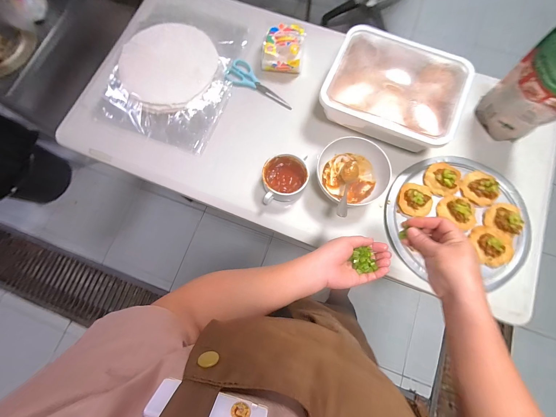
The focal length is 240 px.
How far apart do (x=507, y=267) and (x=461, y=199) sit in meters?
0.172

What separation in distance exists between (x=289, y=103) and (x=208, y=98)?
221 millimetres

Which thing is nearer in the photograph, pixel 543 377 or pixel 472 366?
pixel 472 366

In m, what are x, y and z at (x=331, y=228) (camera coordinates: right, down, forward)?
(0.126, 0.047, 0.570)

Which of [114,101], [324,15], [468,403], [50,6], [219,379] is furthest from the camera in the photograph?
[324,15]

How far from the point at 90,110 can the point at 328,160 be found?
2.147 feet

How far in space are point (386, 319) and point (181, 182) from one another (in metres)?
1.249

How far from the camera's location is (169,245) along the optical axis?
4.617ft

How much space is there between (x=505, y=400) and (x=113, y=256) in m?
1.685

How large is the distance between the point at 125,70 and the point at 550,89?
984 mm

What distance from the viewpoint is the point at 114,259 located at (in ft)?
4.654

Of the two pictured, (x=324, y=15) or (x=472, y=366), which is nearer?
(x=472, y=366)

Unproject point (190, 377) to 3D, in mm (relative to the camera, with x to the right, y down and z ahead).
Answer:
(-61, 118, 167)

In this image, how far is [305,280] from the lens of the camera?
356mm

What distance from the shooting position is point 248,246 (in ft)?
4.737

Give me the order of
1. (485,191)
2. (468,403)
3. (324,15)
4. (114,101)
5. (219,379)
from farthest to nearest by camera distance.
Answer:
(324,15), (114,101), (485,191), (468,403), (219,379)

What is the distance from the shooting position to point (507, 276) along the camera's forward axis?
1.741 feet

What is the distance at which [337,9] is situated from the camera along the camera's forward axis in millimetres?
1692

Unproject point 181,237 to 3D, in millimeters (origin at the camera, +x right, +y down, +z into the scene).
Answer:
(-566, 171, 1401)

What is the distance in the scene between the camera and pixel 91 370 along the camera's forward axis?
0.552 feet

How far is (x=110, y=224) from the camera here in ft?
4.774

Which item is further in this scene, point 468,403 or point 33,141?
point 33,141

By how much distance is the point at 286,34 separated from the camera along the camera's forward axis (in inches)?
24.48
